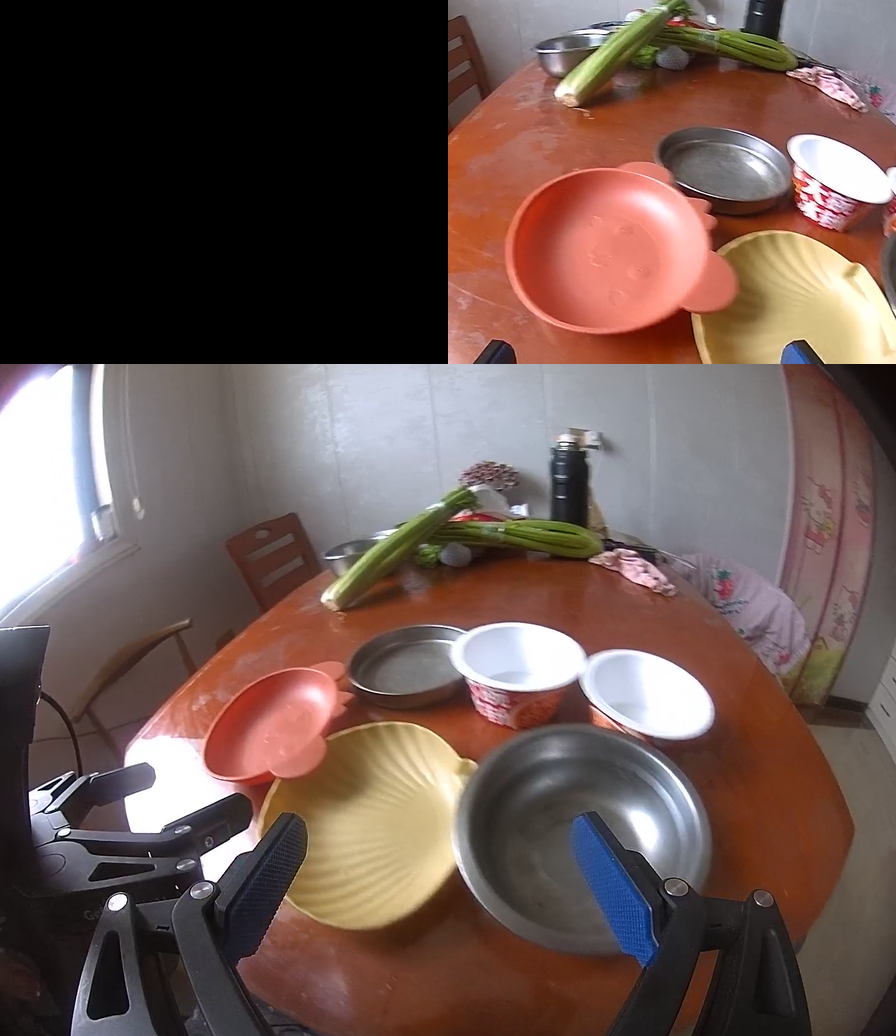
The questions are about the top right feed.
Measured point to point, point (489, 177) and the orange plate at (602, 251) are 17.1 centimeters apart.
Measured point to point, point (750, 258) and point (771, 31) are 75.7 centimeters apart.
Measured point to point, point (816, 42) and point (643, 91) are 109.8 centimeters apart.
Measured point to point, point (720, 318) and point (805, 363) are 10.0 centimeters apart.
